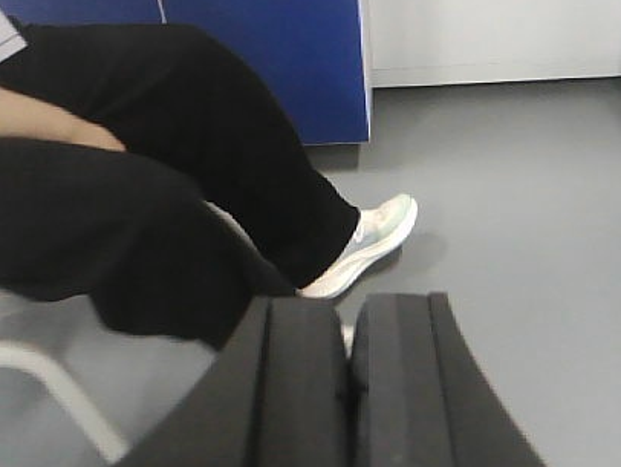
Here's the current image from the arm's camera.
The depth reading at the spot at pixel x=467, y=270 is 138 cm.
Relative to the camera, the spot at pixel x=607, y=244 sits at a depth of 139 cm.
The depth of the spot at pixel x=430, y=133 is 174 cm.
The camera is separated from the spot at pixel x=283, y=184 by 112 cm.
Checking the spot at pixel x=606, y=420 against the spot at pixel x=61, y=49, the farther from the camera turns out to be the spot at pixel x=606, y=420.
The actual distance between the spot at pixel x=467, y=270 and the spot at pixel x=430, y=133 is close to 47 cm.
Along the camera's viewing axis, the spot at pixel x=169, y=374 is 126 cm out.
